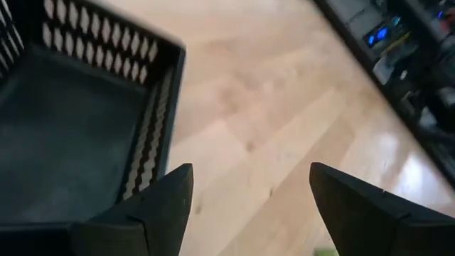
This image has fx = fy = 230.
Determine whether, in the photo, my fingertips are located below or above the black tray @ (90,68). Below
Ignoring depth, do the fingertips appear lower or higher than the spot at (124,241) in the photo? Higher
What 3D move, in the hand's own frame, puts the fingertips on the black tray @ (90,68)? Left 4.8 in, up 1.5 in, forward 3.7 in
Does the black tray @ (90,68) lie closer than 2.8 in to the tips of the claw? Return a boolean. False
